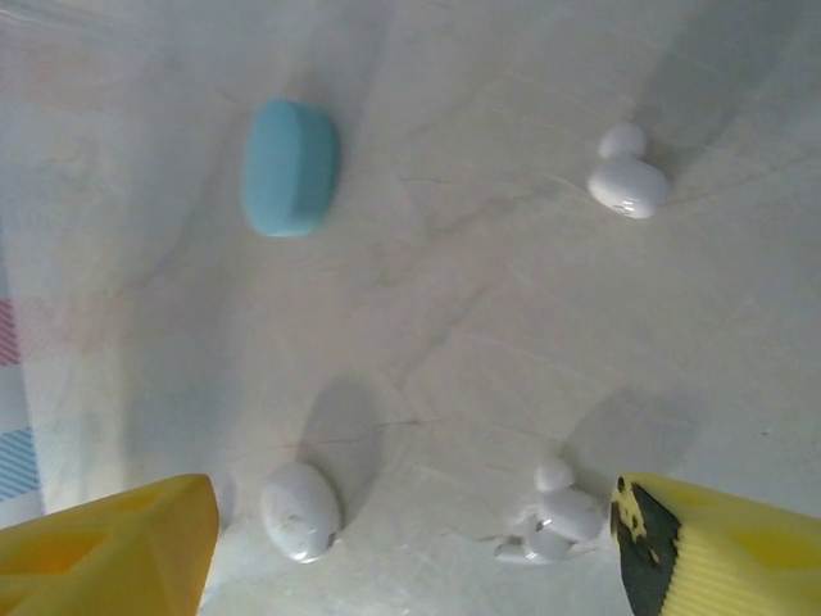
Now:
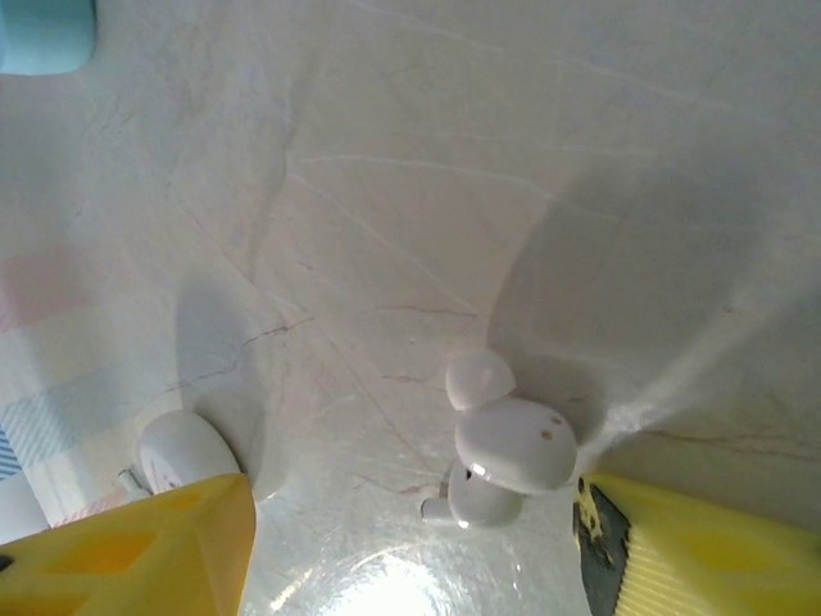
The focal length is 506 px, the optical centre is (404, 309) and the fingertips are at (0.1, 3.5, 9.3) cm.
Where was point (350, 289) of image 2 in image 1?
[475, 410]
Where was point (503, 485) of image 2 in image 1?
[562, 535]
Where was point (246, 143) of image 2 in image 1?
[423, 313]
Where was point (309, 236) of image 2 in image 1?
[453, 374]
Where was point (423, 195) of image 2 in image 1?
[537, 373]
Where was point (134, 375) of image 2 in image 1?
[250, 428]
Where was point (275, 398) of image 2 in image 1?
[390, 467]
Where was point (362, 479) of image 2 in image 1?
[448, 529]
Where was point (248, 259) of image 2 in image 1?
[400, 376]
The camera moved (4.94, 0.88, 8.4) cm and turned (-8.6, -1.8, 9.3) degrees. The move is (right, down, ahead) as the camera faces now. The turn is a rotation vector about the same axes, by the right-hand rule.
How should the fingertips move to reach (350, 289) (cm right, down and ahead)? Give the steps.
Match in image 1: (475, 410)
Lens distortion: small
Corrected for the turn = (475, 410) rotated by (8.6, 1.8, -9.3) degrees = (499, 320)
Disparity in x = 499 - 350 = 149 px
Pixels from centre = 499 - 404 = 95 px
Depth = (focal length * move right - pixels from centre * move ahead) / disparity = (506 * 4.94 - 95 * 8.4) / 149 = (2499.64 - 798) / 149 = 1701.64 / 149 = 11.4 cm
Right of the camera = (x - centre x) * depth / focal length = (350 - 404) * 11.4 / 506 = -1.2 cm
Down from the camera = (y - centre y) * depth / focal length = (289 - 309) * 11.4 / 506 = -0.5 cm
From the fingertips = (right, down, depth) - fingertips = (-1.2, -0.5, 11.4) - (0.1, 3.5, 9.3) = (-1.3, -4.0, 2.1) cm
Would the fingertips close on that exact spot? no
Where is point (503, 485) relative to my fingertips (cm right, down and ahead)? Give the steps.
Match in image 1: (562, 535)
Lens distortion: small
Corrected for the turn = (562, 535) rotated by (8.6, 1.8, -9.3) degrees = (599, 423)
Disparity in x = 599 - 503 = 96 px
Pixels from centre = 599 - 404 = 195 px
Depth = (focal length * move right - pixels from centre * move ahead) / disparity = (506 * 4.94 - 195 * 8.4) / 96 = (2499.64 - 1638) / 96 = 861.64 / 96 = 9.0 cm
Right of the camera = (x - centre x) * depth / focal length = (503 - 404) * 9.0 / 506 = 1.8 cm
Down from the camera = (y - centre y) * depth / focal length = (485 - 309) * 9.0 / 506 = 3.1 cm
From the fingertips = (right, down, depth) - fingertips = (1.8, 3.1, 9.0) - (0.1, 3.5, 9.3) = (1.7, -0.4, -0.3) cm
Would the fingertips close on that exact spot? yes
